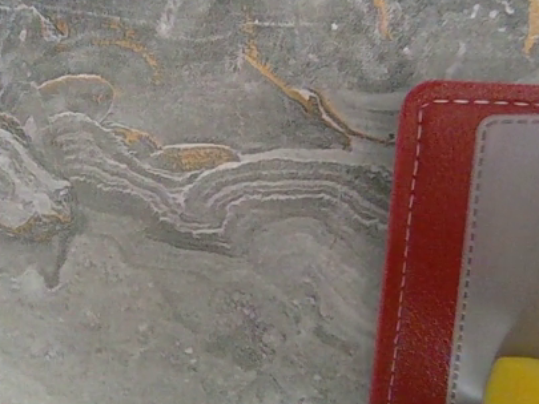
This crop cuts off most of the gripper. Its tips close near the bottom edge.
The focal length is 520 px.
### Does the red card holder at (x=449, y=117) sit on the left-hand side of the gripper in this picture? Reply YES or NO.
NO.

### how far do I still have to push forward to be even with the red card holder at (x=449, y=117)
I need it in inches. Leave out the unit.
0.7

